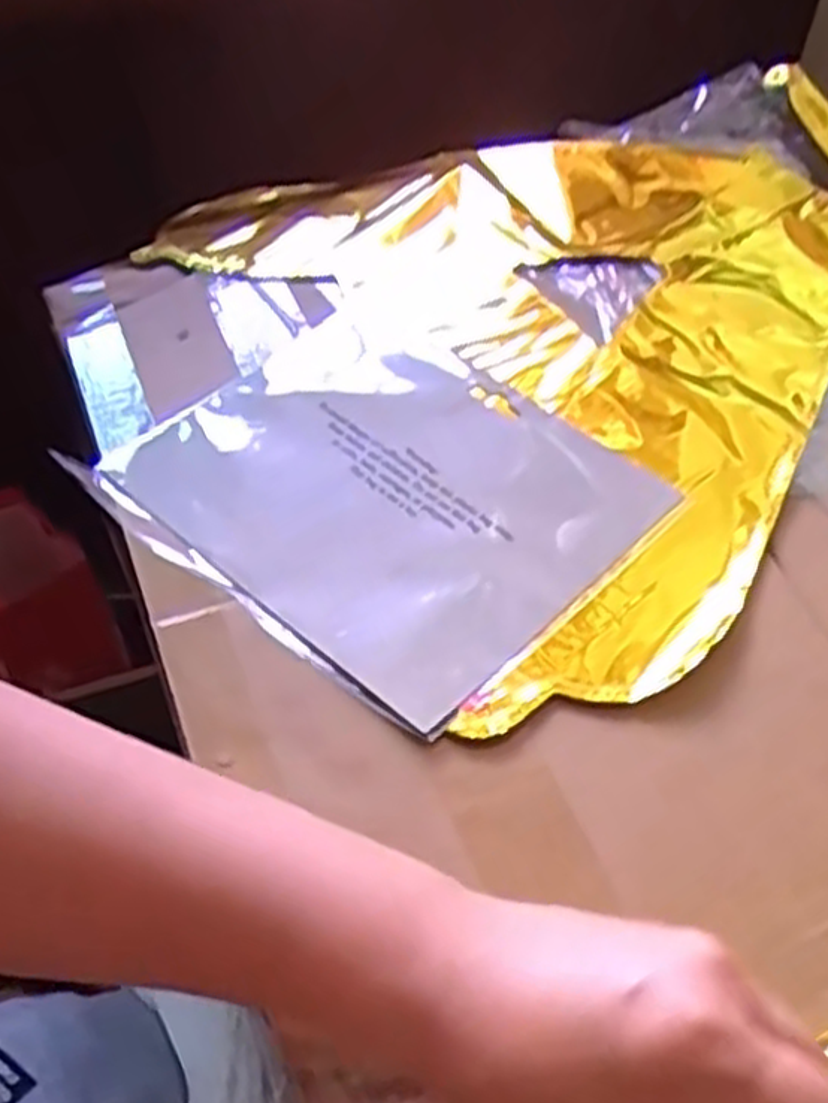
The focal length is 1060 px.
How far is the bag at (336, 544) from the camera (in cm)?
45.7
